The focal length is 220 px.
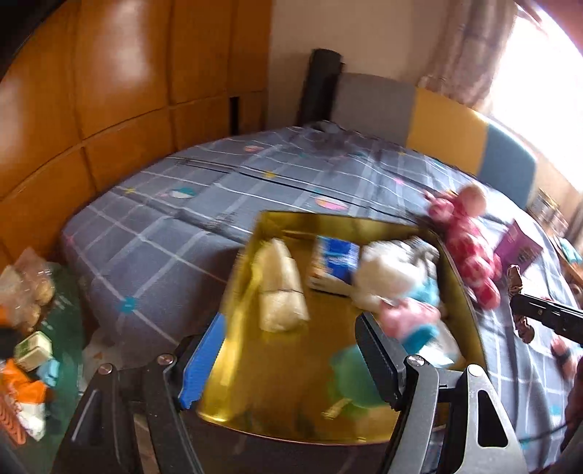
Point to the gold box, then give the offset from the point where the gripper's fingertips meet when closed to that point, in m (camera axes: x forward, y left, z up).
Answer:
(328,412), offset (0.044, -0.037, -0.116)

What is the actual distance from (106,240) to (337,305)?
1.388 feet

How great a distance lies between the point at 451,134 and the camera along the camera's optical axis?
693 mm

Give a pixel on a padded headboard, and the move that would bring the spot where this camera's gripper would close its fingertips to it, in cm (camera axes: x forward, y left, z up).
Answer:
(444,124), offset (55.9, -68.9, 61.5)

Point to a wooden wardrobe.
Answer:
(109, 91)

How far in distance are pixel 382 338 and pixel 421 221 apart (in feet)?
1.371

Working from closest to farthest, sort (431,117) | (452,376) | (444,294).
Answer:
(452,376)
(444,294)
(431,117)

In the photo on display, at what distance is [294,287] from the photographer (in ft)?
0.826

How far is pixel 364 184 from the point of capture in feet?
1.664

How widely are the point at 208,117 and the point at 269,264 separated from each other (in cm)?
94.2

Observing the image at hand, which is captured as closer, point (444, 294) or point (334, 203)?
point (444, 294)

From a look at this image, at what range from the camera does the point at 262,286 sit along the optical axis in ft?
0.853

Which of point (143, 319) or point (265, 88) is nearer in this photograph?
point (143, 319)

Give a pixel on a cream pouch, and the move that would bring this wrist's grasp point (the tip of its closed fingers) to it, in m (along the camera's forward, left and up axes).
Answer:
[280,291], offset (0.116, 0.010, -0.007)

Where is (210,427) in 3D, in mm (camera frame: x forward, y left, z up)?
(168, 82, -177)

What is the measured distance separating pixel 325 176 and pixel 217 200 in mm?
270

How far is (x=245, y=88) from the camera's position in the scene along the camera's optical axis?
0.964 meters

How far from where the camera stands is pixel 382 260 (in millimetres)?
232

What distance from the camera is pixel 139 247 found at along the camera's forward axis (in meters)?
0.317

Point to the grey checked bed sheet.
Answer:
[175, 233]

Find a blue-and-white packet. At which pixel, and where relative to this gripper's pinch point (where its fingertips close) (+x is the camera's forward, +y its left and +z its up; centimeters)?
[335, 262], offset (14.0, -5.6, 2.5)

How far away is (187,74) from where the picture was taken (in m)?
0.613

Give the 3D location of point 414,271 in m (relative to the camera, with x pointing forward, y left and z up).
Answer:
(0.219, -0.137, -0.019)
